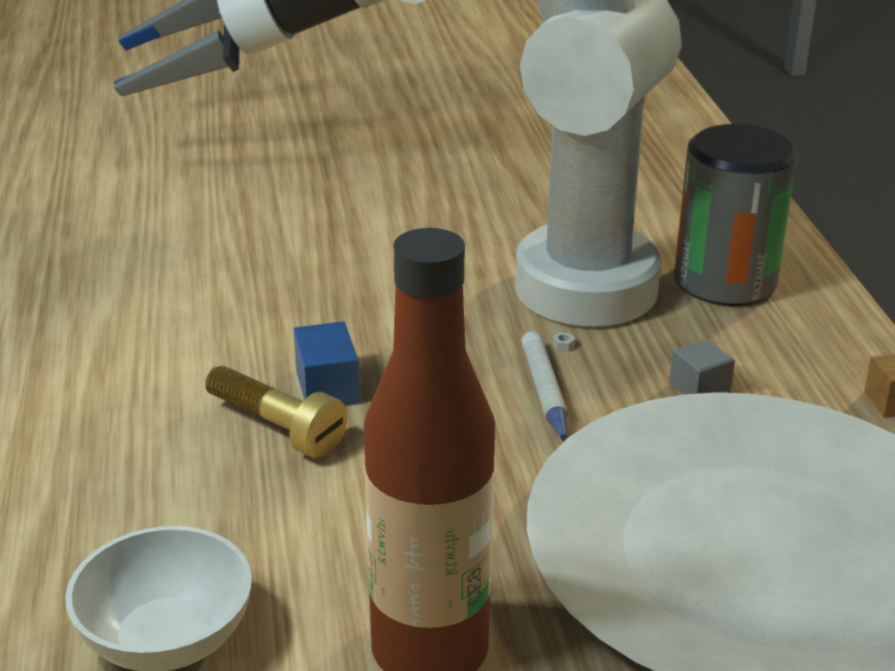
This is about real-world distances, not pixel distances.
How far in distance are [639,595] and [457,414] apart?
186 mm

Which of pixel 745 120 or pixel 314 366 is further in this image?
pixel 745 120

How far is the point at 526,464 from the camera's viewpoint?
840 millimetres

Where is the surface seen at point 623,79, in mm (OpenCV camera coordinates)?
(108, -157, 864)

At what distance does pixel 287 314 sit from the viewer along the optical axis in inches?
38.63

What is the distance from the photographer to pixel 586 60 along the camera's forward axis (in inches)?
34.26

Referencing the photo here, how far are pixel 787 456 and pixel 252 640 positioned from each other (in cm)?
33.4

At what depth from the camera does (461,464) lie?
2.035 feet

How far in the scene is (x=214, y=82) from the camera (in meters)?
1.329

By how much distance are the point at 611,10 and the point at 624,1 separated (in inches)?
0.47

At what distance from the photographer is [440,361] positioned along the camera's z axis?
1.983 feet

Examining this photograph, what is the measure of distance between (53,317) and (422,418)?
0.452m

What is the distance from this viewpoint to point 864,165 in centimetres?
272.0

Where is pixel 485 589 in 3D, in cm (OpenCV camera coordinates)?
(1.8, 12.2, 67.8)

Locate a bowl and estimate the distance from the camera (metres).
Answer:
(159, 597), 0.736 metres

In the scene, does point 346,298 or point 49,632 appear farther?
point 346,298

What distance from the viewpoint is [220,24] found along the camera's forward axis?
1459mm

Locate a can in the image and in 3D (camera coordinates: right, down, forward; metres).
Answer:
(734,213), at (0.194, -0.082, 0.950)

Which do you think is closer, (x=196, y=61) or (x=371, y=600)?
(x=371, y=600)
